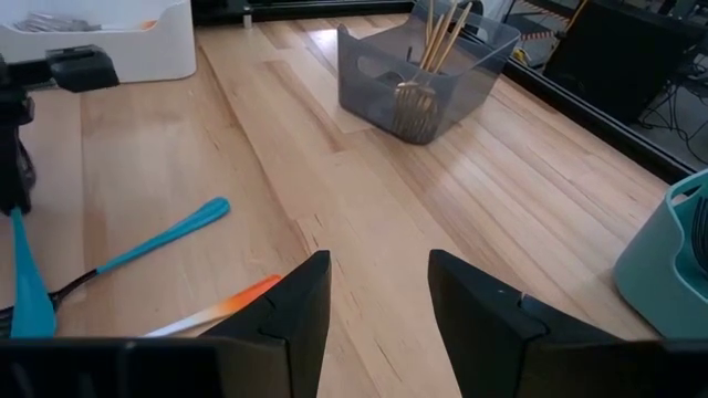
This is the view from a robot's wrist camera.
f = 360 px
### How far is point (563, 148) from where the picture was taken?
I'd say 40.0 centimeters.

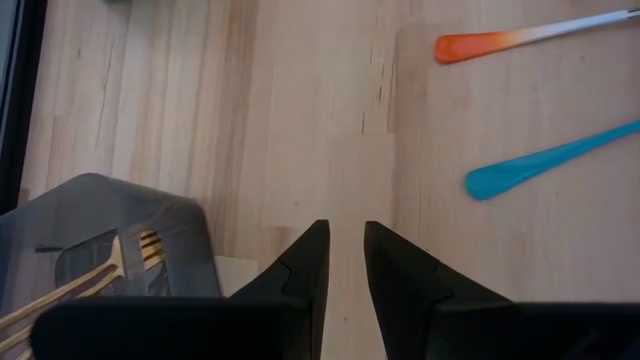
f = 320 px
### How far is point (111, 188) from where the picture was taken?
I'd say 18.7 centimeters.

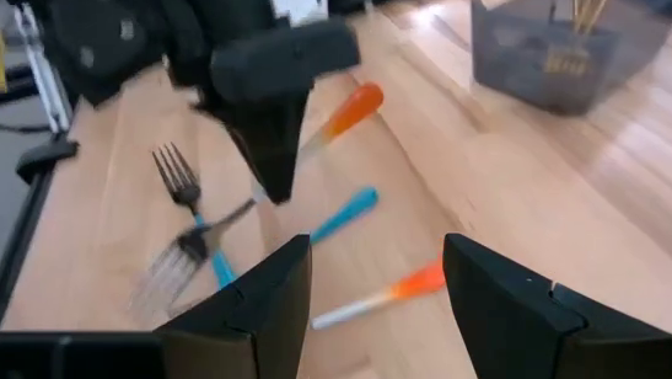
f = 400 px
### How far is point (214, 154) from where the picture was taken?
I'd say 39.2 centimeters.

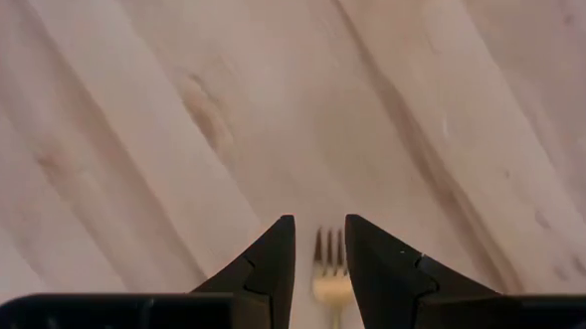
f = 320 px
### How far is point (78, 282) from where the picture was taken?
I'd say 18.9 centimeters.

